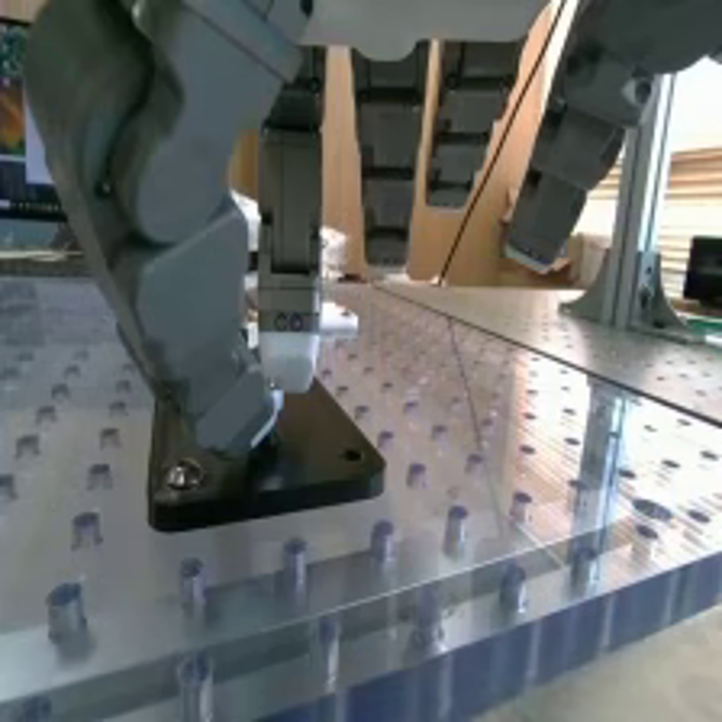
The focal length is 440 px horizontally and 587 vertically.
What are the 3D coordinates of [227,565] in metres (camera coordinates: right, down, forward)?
(-0.033, 0.037, 0.105)

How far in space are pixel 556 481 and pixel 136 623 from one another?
0.423 feet

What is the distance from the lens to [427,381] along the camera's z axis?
0.240 metres

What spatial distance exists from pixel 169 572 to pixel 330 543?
0.126 feet

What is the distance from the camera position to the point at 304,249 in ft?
0.422

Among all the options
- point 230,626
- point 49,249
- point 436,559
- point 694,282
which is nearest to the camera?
point 230,626

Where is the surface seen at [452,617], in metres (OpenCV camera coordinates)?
(0.019, 0.043, 0.098)

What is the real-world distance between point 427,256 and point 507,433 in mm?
2945

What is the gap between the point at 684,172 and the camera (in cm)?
252.0

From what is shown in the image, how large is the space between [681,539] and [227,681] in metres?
0.127

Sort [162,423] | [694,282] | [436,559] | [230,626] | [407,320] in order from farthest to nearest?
1. [694,282]
2. [407,320]
3. [162,423]
4. [436,559]
5. [230,626]

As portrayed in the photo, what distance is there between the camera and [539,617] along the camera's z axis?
0.099 meters

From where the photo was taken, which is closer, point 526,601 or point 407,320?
point 526,601

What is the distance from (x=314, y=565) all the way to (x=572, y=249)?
116.42 inches

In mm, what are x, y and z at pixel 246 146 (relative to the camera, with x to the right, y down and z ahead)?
(-668, -902, 2471)

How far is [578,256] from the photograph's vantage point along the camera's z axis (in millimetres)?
2671

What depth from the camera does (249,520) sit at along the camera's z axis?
120 millimetres

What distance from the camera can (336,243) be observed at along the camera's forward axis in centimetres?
130.7

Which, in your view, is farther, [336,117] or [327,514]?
[336,117]

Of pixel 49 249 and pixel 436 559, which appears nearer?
pixel 436 559

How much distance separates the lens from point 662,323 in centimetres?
43.3

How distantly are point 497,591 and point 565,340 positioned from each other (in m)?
0.305

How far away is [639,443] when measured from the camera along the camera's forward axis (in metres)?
0.186
